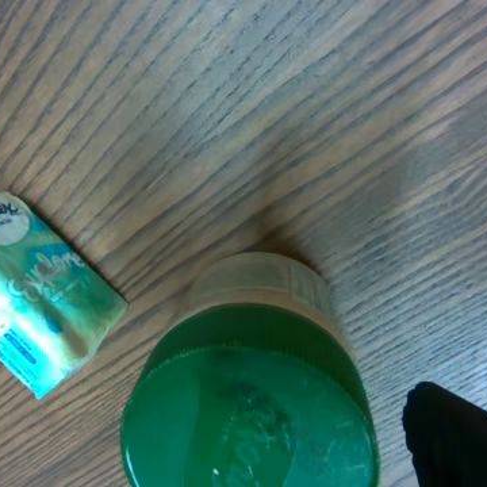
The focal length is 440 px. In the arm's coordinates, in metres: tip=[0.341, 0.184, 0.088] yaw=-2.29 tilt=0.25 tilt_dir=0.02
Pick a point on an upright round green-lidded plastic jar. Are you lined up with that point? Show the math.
Upright round green-lidded plastic jar: at (244, 407)
Spot straight below the gripper: (202, 378)
Error right in the image ≈ 0.010 m
Error up in the image ≈ -0.006 m
Image right, in the arm's axes = (cos(yaw), sin(yaw)) = (cos(-2.29), sin(-2.29)) = (-0.659, -0.752)
Image up, in the arm's axes = (-sin(yaw), cos(yaw)) = (0.752, -0.659)
Move = error right × image right + error up × image up = 0.010 × (-0.659, -0.752) + (-0.006) × (0.752, -0.659) = (-0.011, -0.004) m
New position = tip + move = (0.341, 0.184) + (-0.011, -0.004) = (0.330, 0.180) m
Distance to move = √((-0.011)² + (-0.004)²) = 0.012 m
Lined up (within 0.02 m)? 0.012 < 0.02, so yes
